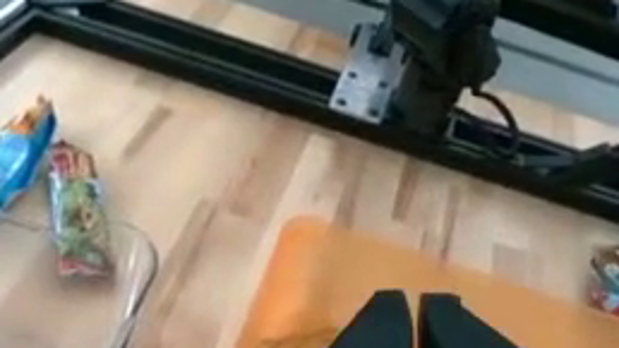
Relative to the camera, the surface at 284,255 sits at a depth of four hundred eighty-nine millimetres.
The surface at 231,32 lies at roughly seven hundred ninety-two millimetres from the camera.
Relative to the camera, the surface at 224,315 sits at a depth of five hundred twelve millimetres.
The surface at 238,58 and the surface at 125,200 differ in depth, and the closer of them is the surface at 125,200.
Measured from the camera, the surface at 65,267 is five hundred one millimetres away.
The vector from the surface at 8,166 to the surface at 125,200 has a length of eighty-three millimetres.
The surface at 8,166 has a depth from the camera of five hundred forty-nine millimetres.
